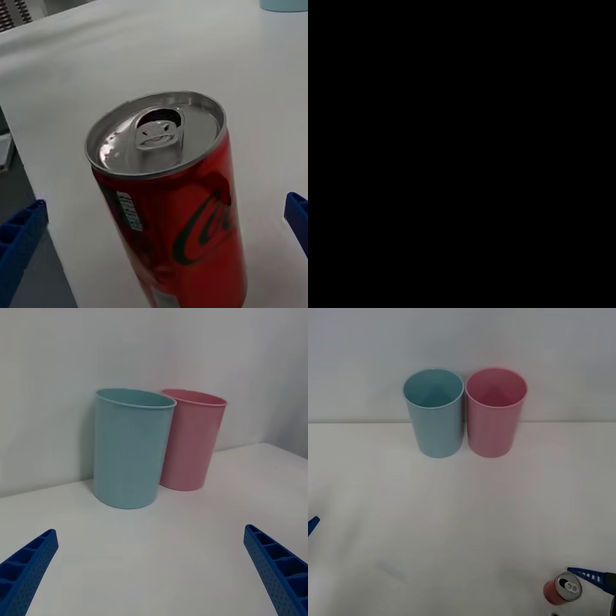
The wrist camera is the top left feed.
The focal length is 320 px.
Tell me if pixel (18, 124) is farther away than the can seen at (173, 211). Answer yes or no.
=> yes
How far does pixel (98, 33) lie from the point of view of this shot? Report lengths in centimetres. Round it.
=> 63 cm
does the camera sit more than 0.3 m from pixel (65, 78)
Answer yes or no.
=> yes
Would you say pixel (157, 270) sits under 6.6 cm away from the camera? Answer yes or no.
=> no
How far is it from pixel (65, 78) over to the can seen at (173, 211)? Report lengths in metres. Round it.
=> 0.41 m
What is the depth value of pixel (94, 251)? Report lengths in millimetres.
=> 211 mm
